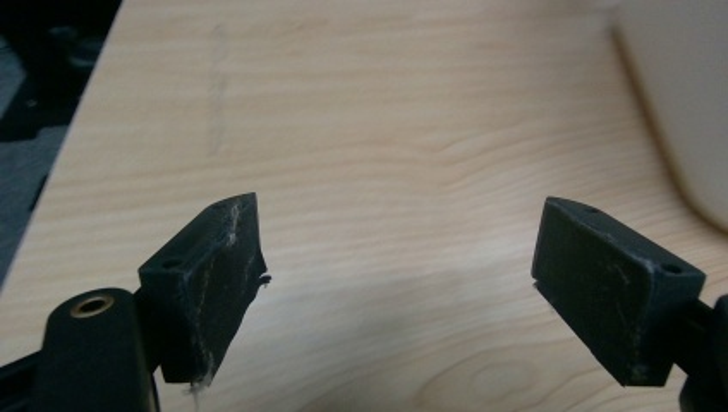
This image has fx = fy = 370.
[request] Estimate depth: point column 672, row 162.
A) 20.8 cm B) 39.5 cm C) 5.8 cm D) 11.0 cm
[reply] A
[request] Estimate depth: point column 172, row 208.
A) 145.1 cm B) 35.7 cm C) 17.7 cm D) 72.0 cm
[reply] C
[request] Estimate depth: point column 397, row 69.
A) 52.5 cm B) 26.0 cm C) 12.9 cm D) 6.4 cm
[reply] B
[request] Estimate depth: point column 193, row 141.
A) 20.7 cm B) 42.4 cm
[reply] A
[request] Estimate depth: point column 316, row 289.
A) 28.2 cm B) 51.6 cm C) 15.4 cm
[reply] C
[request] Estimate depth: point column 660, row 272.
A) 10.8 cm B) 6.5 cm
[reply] B
